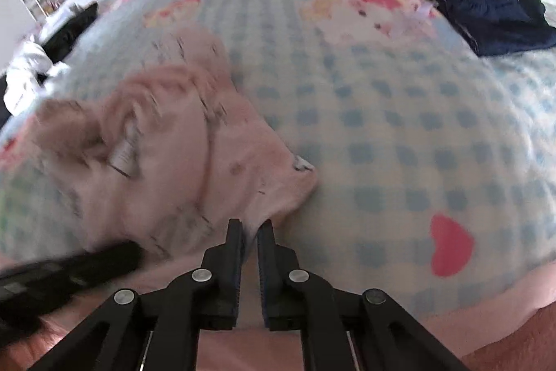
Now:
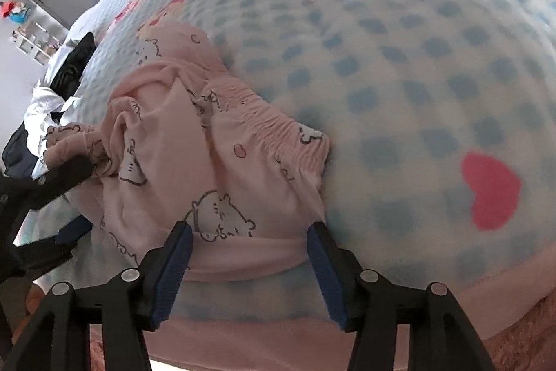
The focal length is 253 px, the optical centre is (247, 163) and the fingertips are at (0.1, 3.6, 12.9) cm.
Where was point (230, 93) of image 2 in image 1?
[237, 112]
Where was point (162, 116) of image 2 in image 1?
[179, 118]
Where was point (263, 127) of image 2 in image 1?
[263, 151]
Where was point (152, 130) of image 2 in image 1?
[165, 129]
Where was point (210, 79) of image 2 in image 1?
[220, 93]
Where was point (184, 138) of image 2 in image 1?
[190, 144]
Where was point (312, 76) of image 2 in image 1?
[318, 118]
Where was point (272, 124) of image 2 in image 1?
[271, 150]
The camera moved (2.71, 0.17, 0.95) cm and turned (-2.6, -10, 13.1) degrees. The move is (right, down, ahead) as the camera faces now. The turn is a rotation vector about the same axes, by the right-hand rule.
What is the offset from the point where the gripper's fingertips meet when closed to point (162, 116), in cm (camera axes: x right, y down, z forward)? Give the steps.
Same point in image 1: (179, 118)
Lens distortion: small
With the camera's turn undone = (179, 118) rotated by (2.6, 10, -13.1) degrees = (215, 119)
Parallax in x = 215 - 162 = 53 px
Pixels from centre = 215 - 247 = -32 px
Depth = (focal length × move right - pixels from centre × move ahead) / parallax = (253 × 2.71 - (-32) × 0.95) / 53 = (685.63 - (-30.4)) / 53 = 716.03 / 53 = 13.5 cm
Right of the camera ≈ -4.8 cm
Down from the camera ≈ -2.7 cm
From the fingertips = (right, down, depth) - fingertips = (-4.8, -2.7, 13.5) - (0.1, 3.6, 12.9) = (-4.9, -6.3, 0.6) cm
Between the fingers? no
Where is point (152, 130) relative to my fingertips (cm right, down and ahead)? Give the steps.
Same point in image 1: (165, 129)
Lens distortion: small
With the camera's turn undone = (165, 129) rotated by (2.6, 10, -13.1) degrees = (204, 133)
Parallax in x = 204 - 152 = 52 px
Pixels from centre = 204 - 247 = -43 px
Depth = (focal length × move right - pixels from centre × move ahead) / parallax = (253 × 2.71 - (-43) × 0.95) / 52 = (685.63 - (-40.85)) / 52 = 726.48 / 52 = 14.0 cm
Right of the camera ≈ -5.6 cm
Down from the camera ≈ -1.9 cm
From the fingertips = (right, down, depth) - fingertips = (-5.6, -1.9, 14.0) - (0.1, 3.6, 12.9) = (-5.7, -5.5, 1.1) cm
Between the fingers? no
